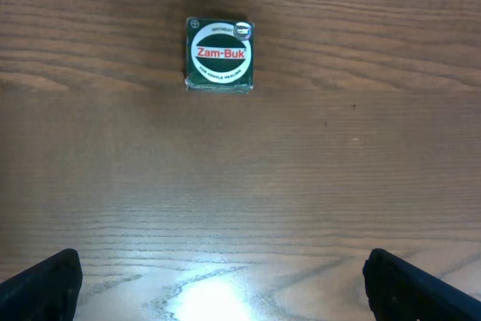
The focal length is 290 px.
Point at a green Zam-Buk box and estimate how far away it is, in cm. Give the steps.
Position in the image: (220, 39)
Opposite edges: (219, 91), (220, 20)
Span in pixels = √((220 − 219)² + (91 − 20)²) = 71 px
Actual span ≈ 6.5 cm
Depth = focal length × actual span / span in pixels = 290 × 6.5 / 71 = 26.5 cm
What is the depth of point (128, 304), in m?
0.290
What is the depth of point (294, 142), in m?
0.306
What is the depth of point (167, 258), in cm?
29.3
